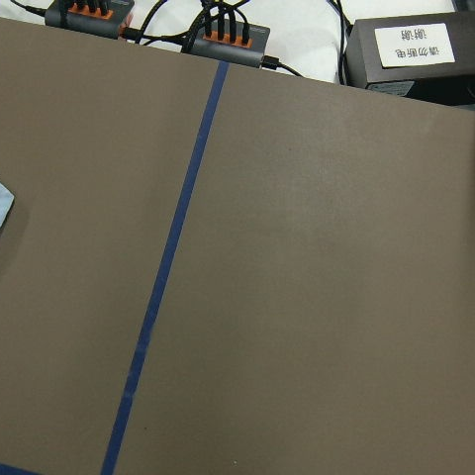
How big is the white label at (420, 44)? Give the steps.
Actual span: about 7.9 cm
Edges: (378, 48), (449, 42)
Apparent span = sqrt((449 - 378)^2 + (48 - 42)^2) = 71 px
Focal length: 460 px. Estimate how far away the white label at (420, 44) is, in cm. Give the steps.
Depth = focal length * actual span / apparent span = 460 * 7.9 / 71 = 51.2 cm
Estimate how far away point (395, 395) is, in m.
0.38
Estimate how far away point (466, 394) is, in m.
0.38
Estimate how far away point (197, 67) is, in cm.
45.2
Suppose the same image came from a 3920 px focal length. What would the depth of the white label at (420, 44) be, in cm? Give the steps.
Depth = focal length * actual span / apparent span = 3920 * 7.9 / 71 = 436.2 cm
